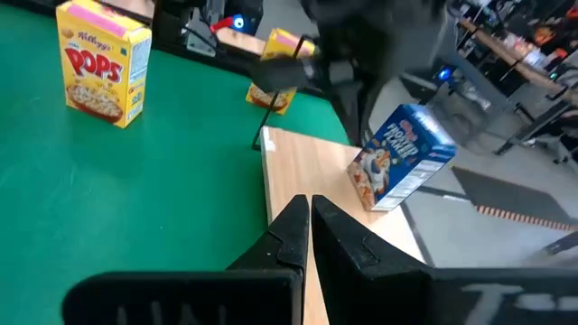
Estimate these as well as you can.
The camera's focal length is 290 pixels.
Taking point (x=190, y=195) as the closer one, how much farther is point (x=473, y=245), in meters? 1.521
Work out how much farther point (x=381, y=53) lies from the camera than point (x=339, y=260) does. Answer in meters. 0.147
Kindly provide the distance between point (x=190, y=195) and point (x=53, y=181). Answer in meters. 0.131
What's the camera's distance to point (x=13, y=260), in meters? 0.234
Camera-to-point (x=53, y=181) range, in meters? 0.287
Estimate depth: point (x=34, y=292). Answer in meters. 0.225
